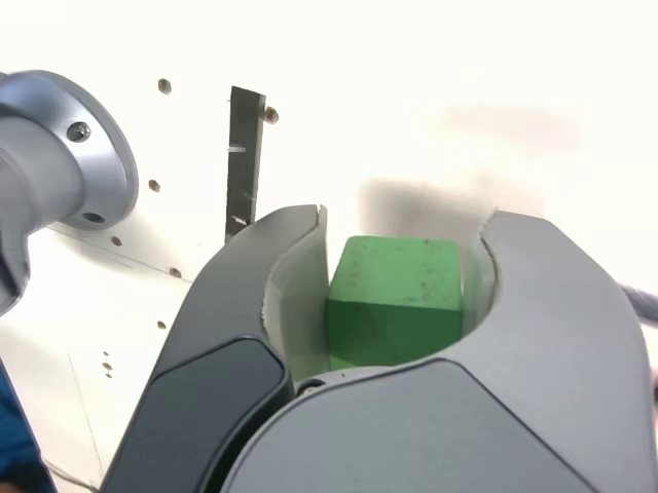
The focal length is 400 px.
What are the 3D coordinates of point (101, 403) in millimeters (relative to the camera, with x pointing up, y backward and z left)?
(-179, -455, 257)

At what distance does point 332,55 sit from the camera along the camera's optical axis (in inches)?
7.43

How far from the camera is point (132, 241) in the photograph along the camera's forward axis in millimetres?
297

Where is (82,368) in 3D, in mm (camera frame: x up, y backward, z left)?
(-129, -424, 260)

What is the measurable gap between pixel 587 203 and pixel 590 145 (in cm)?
2.9

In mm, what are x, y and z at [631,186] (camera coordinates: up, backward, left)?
(27, -180, -138)

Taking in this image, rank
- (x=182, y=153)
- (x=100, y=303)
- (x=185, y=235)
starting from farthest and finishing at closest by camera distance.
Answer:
(x=100, y=303), (x=185, y=235), (x=182, y=153)

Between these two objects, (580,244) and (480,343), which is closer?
(480,343)

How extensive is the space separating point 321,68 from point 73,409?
51.3cm

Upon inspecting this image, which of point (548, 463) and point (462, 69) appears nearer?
point (548, 463)

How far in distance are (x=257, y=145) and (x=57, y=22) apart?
132 millimetres

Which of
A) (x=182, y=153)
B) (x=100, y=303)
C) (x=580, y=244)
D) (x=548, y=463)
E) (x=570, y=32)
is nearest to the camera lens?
(x=548, y=463)

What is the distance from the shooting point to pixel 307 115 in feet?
0.679

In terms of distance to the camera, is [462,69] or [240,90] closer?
[462,69]

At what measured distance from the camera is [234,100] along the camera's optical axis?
21.5 cm

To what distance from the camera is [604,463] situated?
48mm

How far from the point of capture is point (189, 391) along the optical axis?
66 millimetres

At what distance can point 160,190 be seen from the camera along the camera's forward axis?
0.263 metres

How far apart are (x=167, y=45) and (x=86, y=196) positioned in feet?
0.364

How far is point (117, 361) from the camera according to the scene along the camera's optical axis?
1.292ft

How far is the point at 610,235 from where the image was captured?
19.3cm

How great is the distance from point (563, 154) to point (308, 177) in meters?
0.126

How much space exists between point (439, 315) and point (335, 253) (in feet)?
0.460
